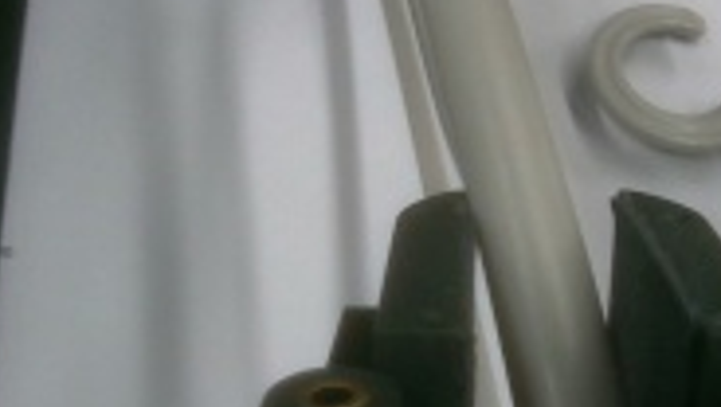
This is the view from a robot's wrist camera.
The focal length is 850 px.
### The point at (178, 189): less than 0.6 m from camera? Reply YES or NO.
YES

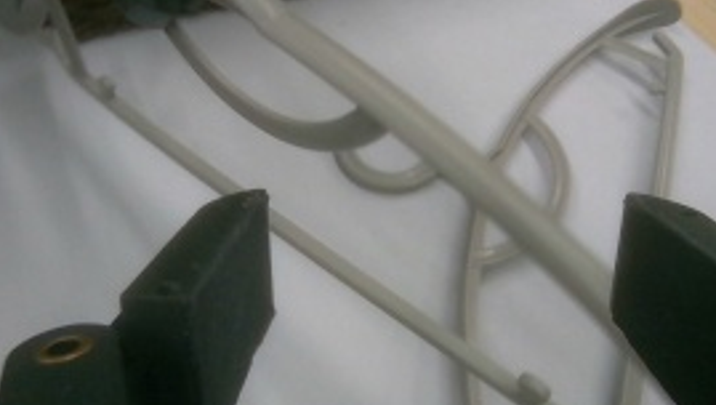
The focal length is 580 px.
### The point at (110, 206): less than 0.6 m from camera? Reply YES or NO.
YES

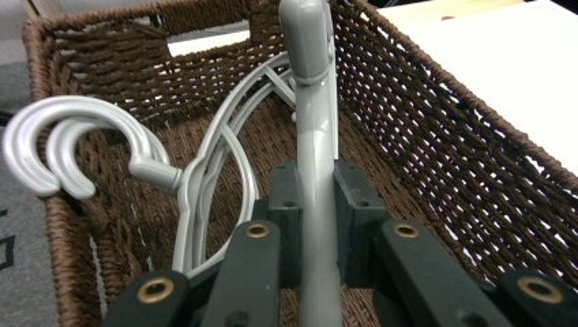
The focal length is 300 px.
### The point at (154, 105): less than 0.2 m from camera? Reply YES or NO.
NO

